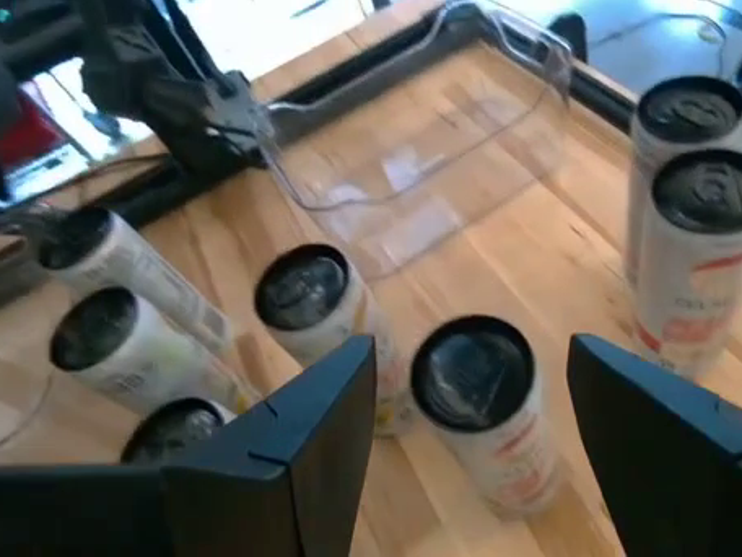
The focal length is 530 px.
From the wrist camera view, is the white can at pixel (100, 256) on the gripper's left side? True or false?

true

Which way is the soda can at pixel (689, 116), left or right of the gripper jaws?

right

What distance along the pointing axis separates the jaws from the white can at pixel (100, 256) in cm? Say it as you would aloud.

twenty-two centimetres

